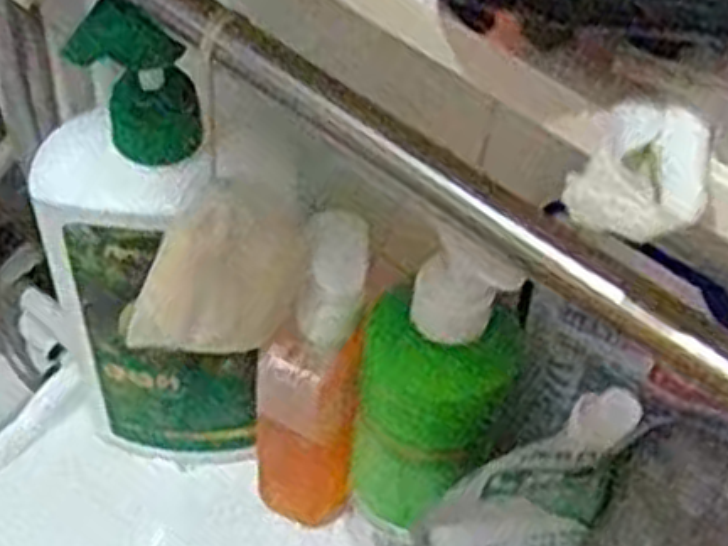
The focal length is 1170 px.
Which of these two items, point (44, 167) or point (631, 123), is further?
point (44, 167)

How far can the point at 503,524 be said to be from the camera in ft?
1.614

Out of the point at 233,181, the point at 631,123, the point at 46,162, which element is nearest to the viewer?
the point at 631,123

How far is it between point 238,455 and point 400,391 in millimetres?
163

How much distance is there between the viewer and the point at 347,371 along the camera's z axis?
0.511 meters

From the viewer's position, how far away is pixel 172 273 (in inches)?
17.92

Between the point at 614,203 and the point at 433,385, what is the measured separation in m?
0.227

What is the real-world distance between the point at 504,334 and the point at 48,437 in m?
0.280

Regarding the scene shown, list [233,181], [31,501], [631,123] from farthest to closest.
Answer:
[31,501] → [233,181] → [631,123]

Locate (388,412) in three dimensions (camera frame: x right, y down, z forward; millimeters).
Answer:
(10, 59, 494)

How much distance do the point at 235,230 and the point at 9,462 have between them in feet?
0.847

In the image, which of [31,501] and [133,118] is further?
[31,501]

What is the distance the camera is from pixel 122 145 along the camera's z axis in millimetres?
468

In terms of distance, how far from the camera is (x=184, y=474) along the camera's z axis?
620mm

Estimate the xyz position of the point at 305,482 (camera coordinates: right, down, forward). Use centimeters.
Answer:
(-2.9, 10.4, 57.1)

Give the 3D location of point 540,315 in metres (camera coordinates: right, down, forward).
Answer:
(0.074, 0.019, 0.494)

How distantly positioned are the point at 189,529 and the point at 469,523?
189 millimetres

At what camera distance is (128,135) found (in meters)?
0.465

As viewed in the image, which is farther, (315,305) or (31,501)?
(31,501)

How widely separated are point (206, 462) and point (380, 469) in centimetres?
14.5

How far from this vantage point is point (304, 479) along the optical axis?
57.0 centimetres

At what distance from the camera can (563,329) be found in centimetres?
48.8

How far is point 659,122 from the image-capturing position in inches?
10.49
